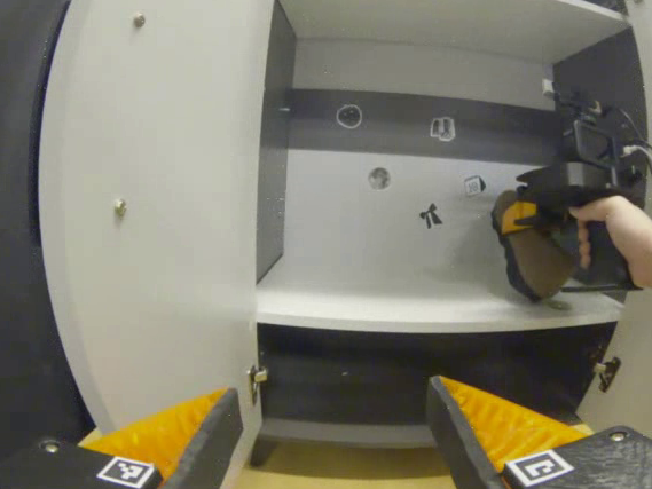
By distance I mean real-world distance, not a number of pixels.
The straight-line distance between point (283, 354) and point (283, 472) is 0.255m.
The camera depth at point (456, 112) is 0.613m.
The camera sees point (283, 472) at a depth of 0.478m.
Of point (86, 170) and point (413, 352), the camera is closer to point (86, 170).
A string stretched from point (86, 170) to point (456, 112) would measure 0.647m.
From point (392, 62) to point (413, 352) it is 0.626m.
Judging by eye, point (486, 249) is 0.657m from the camera.
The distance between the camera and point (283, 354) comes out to 0.652m.
